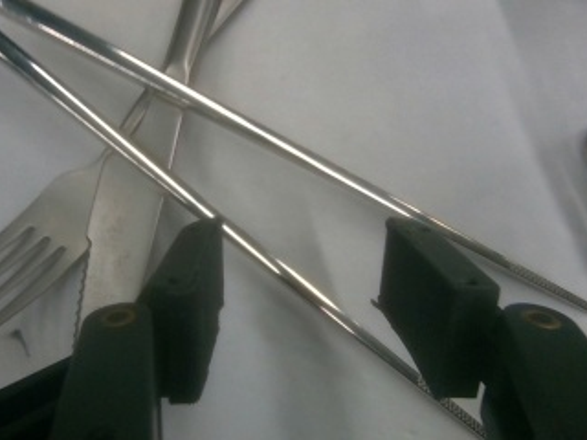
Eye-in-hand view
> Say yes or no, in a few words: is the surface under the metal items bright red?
No, it's whitish
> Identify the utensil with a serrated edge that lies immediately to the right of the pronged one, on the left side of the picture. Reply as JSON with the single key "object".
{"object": "knife"}
> Please tell me the depth of the spot at pixel (219, 369) as seen from the camera. Tell me briefly.
Estimated at 12.8 cm.
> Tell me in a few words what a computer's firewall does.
Blocks unwanted network traffic
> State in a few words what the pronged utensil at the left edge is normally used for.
Picking up food to eat
